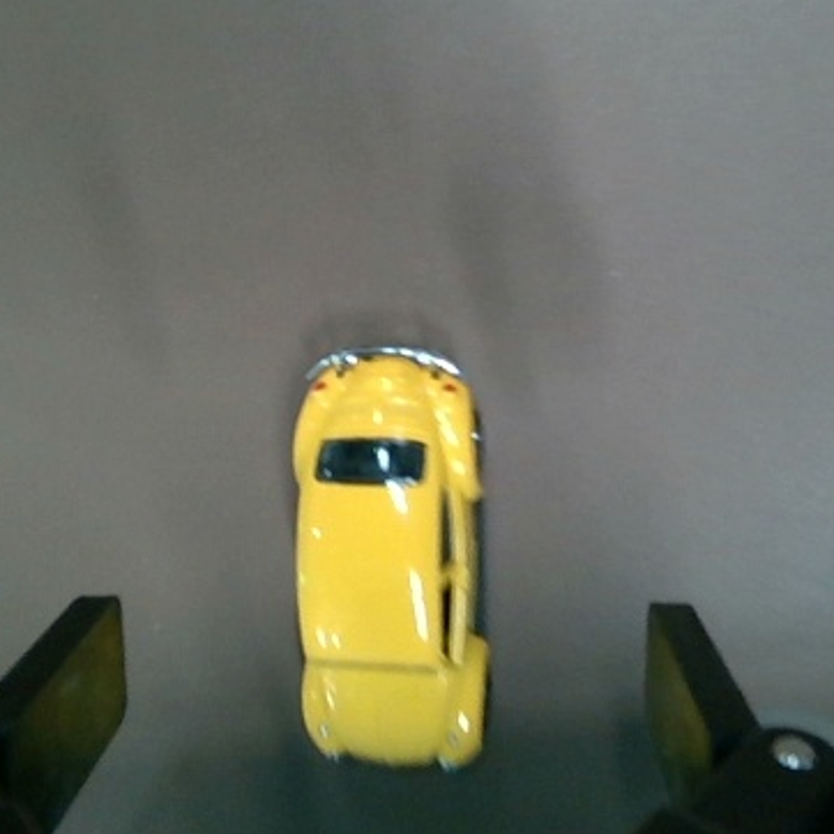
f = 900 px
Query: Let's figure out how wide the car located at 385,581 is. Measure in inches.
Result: 1.6 inches
